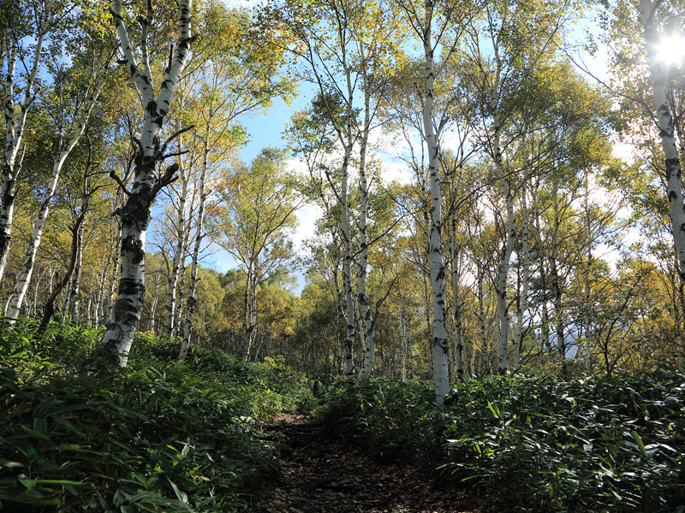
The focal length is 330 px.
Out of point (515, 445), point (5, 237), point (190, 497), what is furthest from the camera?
point (5, 237)

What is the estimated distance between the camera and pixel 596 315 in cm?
775

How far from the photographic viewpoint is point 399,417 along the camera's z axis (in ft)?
20.2

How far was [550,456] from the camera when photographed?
142 inches

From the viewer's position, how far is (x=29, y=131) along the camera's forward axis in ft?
41.4

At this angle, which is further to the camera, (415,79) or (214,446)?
(415,79)

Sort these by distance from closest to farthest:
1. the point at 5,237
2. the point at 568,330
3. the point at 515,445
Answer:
the point at 515,445
the point at 5,237
the point at 568,330

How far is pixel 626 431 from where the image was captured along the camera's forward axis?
3.75 metres

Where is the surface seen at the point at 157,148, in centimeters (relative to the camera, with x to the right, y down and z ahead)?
(-260, -153, 471)

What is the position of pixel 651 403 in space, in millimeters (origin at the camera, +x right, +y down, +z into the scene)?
(4125, 1974, 4372)

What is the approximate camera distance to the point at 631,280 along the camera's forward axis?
9.24m

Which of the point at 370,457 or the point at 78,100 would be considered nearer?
the point at 370,457

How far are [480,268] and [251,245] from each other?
1231 cm

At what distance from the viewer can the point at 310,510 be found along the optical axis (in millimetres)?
4025

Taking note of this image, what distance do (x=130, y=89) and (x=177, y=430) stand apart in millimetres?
15106

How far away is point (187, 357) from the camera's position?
36.6 feet

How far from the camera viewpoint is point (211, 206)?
1935cm

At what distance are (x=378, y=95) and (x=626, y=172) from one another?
10.8m

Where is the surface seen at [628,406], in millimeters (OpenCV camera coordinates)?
(4109, 2162, 4712)

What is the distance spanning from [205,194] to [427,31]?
9114 millimetres

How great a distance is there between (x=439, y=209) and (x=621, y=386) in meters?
4.18

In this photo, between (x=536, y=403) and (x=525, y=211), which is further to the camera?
(x=525, y=211)

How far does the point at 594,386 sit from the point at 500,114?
880 cm
